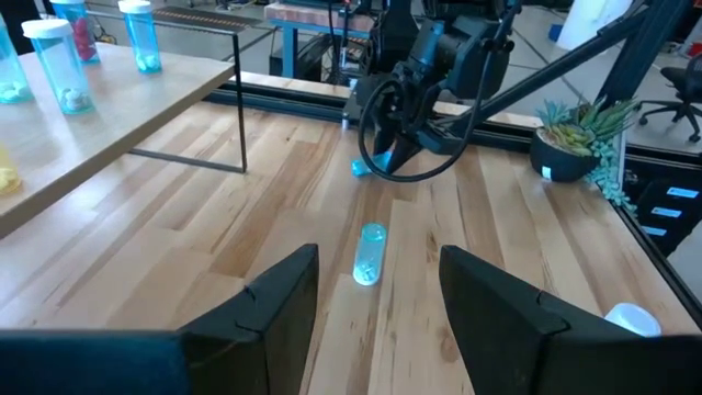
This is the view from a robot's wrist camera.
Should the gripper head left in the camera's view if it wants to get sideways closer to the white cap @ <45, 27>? yes
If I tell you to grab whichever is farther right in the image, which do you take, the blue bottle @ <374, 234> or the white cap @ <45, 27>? the blue bottle
